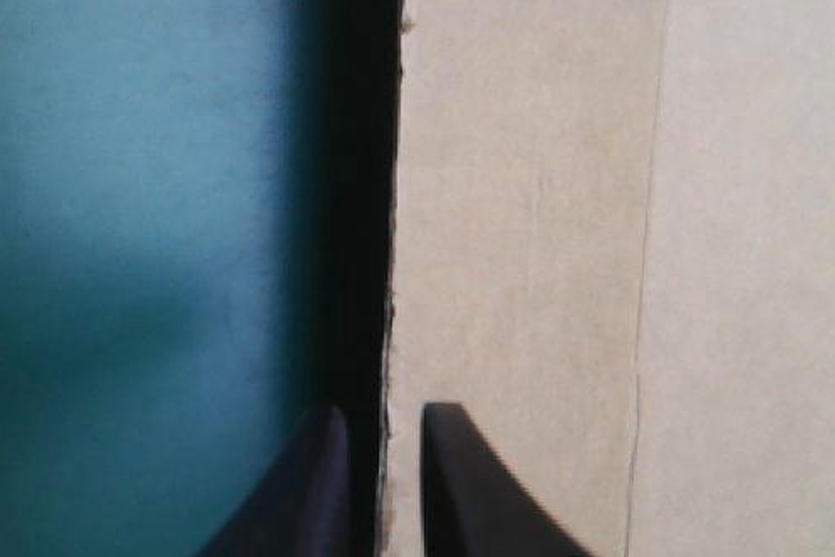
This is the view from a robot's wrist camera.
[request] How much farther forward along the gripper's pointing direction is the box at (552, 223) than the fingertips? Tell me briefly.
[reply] The box at (552, 223): 10.0 centimetres.
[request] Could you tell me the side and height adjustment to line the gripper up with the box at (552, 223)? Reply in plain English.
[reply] Needs 4.4 centimetres to the right and 0.2 centimetres up to point at the box at (552, 223).
